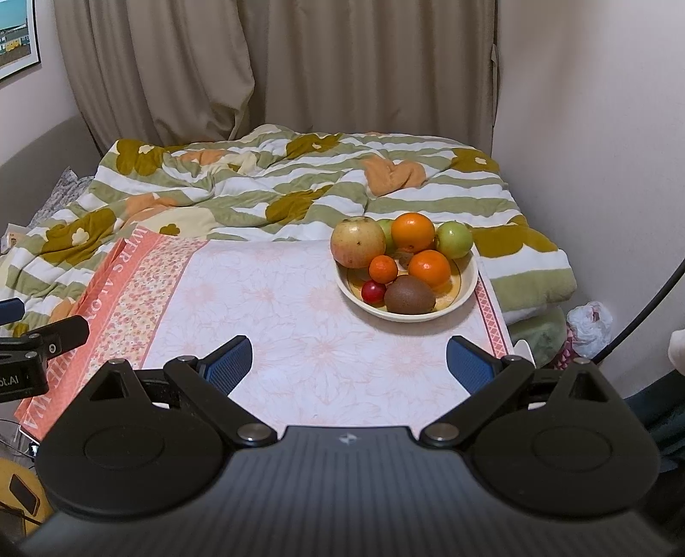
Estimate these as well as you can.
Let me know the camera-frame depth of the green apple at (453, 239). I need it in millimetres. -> approx. 412 mm
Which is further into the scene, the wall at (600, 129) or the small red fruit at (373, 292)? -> the wall
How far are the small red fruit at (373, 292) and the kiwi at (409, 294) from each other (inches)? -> approx. 1.9 in
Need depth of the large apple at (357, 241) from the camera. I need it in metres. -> approx. 0.392 m
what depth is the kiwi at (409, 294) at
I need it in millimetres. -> approx. 372 mm
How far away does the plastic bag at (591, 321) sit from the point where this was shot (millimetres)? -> approx. 656 mm
